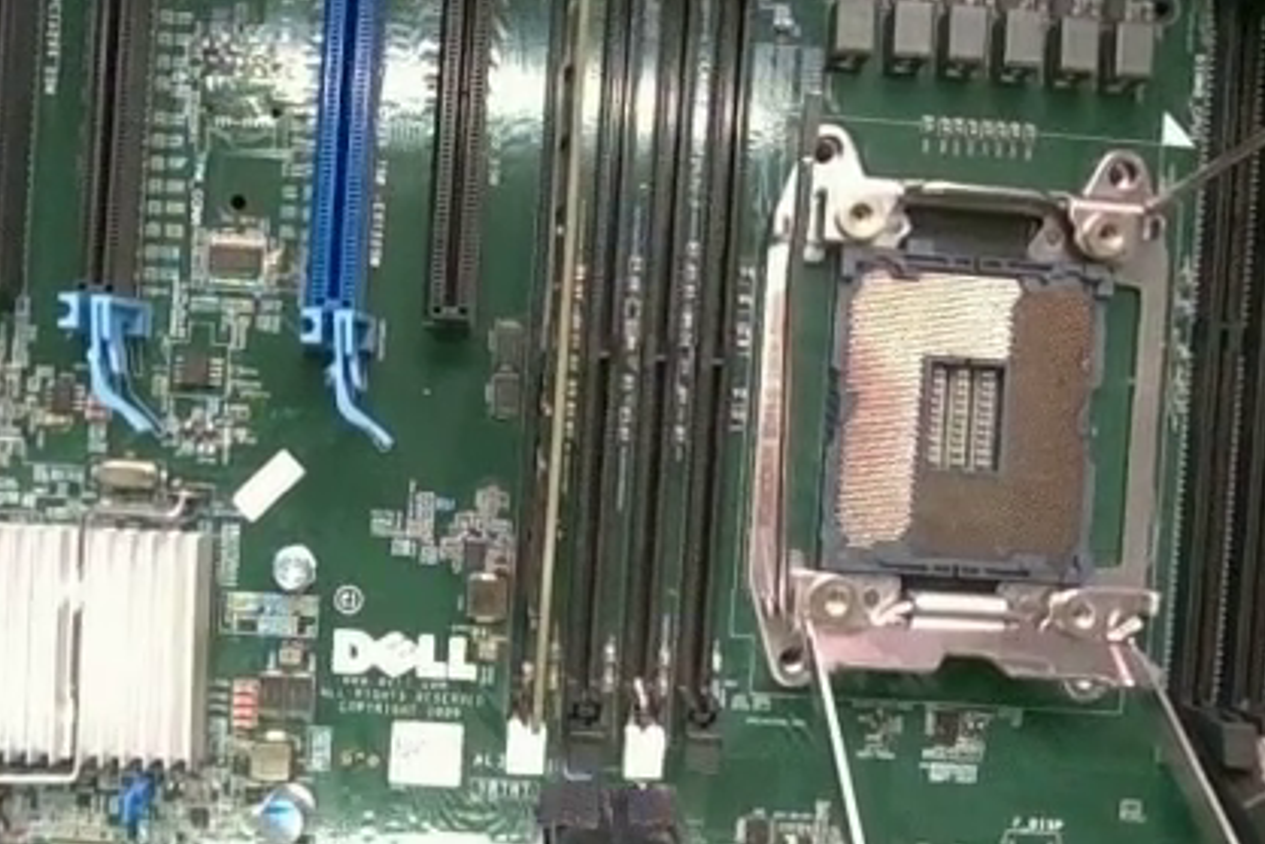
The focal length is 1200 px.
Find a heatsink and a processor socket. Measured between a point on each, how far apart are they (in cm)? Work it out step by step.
Heatsink: pixel (71, 645), depth ≈ 20.9 cm
Processor socket: pixel (963, 414), depth ≈ 22.1 cm
Offset in the image plane ≈ 16.6 cm
Depth offset = 22.1 - 20.9 = 1.2 cm
Straight-line distance = sqrt(offset in the image plane^2 + depth offset^2) = sqrt(16.6^2 + 1.2^2) = 16.6 cm
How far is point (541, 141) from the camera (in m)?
0.218
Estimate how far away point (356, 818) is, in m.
0.220
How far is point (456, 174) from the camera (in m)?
0.215
